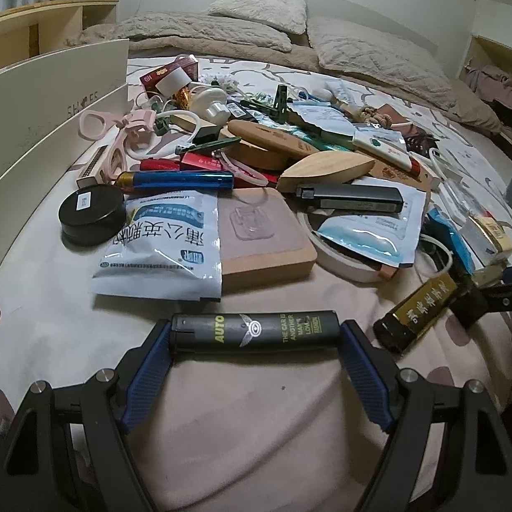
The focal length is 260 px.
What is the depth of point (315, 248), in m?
0.154
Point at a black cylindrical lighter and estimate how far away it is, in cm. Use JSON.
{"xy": [226, 332], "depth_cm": 10.5}
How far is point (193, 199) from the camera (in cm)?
15.5
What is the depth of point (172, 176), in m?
0.162
